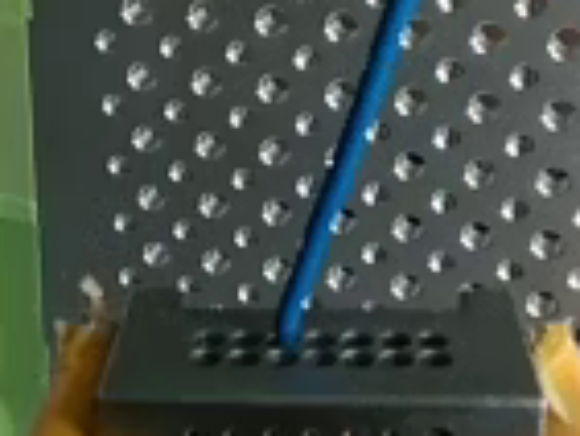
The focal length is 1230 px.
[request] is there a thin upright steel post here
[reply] no
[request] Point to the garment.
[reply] garment not found
